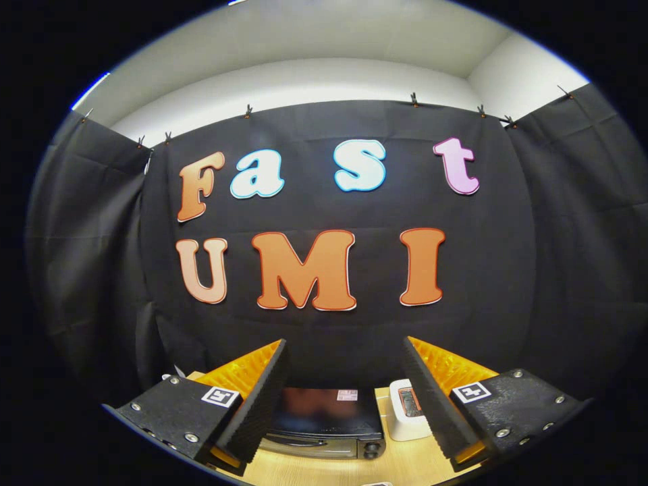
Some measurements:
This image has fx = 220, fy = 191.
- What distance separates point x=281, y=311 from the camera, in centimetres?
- Depth: 72 centimetres.
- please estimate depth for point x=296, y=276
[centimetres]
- That's 72 centimetres.
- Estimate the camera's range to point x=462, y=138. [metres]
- Its depth is about 0.72 metres.
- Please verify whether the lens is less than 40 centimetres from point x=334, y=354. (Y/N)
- N.
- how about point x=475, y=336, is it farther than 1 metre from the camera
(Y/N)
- N.
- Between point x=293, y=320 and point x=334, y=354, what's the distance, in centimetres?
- 20 centimetres
